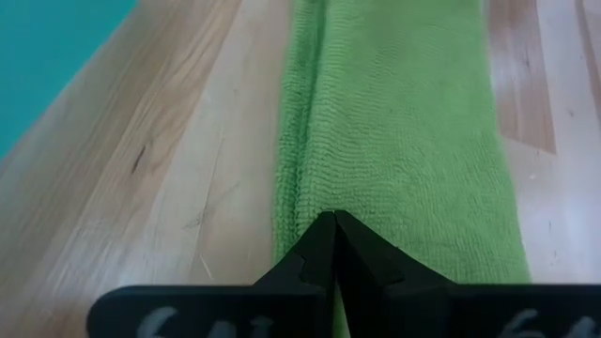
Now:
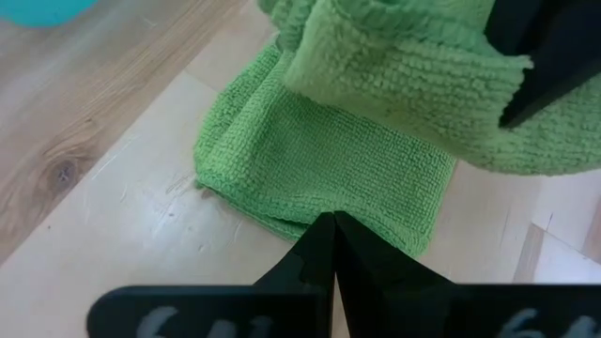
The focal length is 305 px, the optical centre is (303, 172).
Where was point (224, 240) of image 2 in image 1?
out of view
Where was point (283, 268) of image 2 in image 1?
on the gripper
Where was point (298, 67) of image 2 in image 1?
moved
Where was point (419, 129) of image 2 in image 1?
moved
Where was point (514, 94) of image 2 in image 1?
moved
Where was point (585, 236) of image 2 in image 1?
out of view
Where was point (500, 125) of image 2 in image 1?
moved
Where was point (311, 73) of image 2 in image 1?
moved
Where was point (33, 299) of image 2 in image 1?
out of view
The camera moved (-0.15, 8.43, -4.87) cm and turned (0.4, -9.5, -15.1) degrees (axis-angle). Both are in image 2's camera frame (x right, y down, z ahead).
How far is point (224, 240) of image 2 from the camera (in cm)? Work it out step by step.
In image 1: out of view, so can't triangulate
Depth by eye ≈ 11.9 cm
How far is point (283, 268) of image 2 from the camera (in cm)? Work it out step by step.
In image 1: it moves with the camera, so can't triangulate
Depth by eye ≈ 6.4 cm
